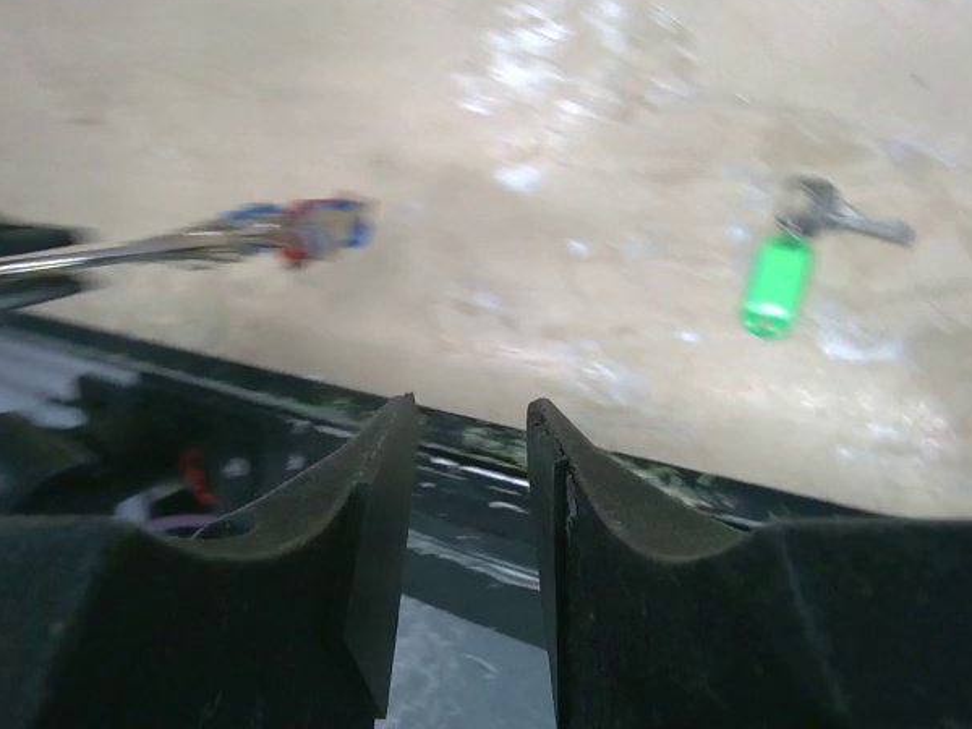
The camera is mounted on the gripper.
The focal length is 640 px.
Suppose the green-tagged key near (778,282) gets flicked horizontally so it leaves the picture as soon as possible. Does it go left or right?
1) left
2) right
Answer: 2
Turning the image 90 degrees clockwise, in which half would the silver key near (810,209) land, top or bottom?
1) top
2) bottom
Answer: 2
